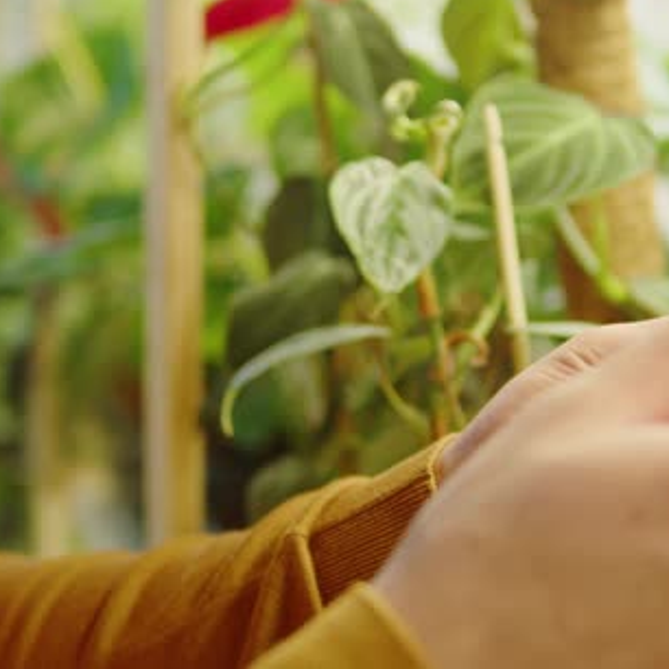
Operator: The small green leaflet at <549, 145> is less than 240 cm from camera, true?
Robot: yes
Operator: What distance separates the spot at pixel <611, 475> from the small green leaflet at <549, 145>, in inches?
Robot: Estimated: 16.7 in.
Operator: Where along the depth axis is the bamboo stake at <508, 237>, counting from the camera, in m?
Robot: I'd say 0.985 m.
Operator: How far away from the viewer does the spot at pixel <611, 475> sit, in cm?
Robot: It's 63.1 cm away.
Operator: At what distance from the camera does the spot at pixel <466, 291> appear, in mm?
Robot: Estimated at 1129 mm.
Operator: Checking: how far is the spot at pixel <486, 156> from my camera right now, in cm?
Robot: I'd say 101.5 cm.
